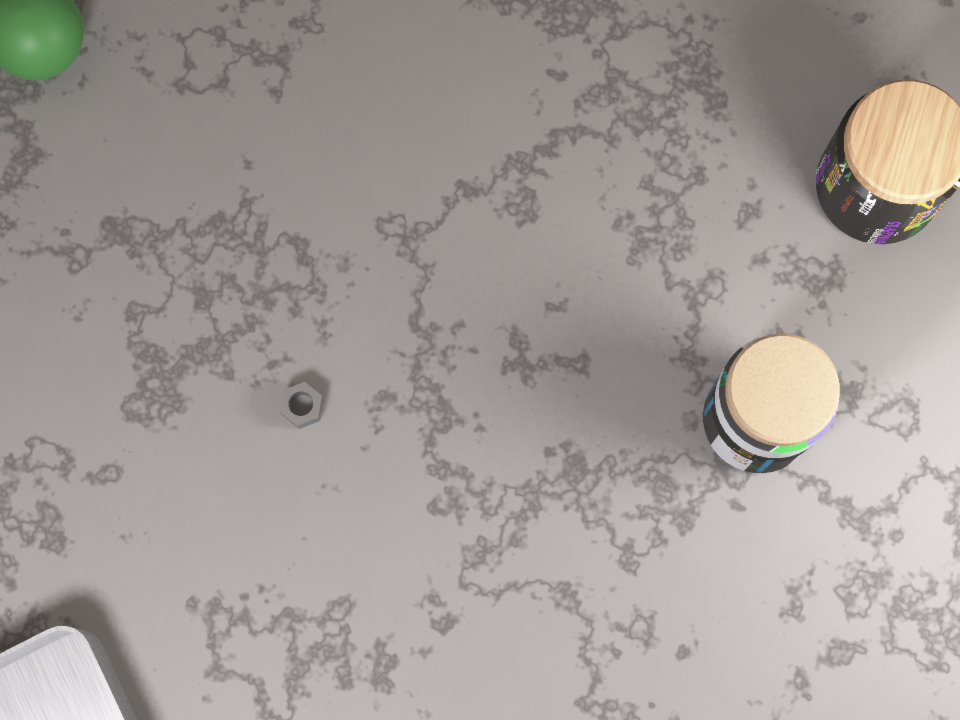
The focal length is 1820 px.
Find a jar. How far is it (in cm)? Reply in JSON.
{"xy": [891, 162], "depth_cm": 112.7}
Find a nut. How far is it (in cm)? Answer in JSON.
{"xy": [295, 393], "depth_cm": 119.5}
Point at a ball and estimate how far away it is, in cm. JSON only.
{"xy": [39, 37], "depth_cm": 119.4}
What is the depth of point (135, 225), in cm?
123.1
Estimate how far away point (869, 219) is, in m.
1.171
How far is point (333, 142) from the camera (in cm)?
124.1
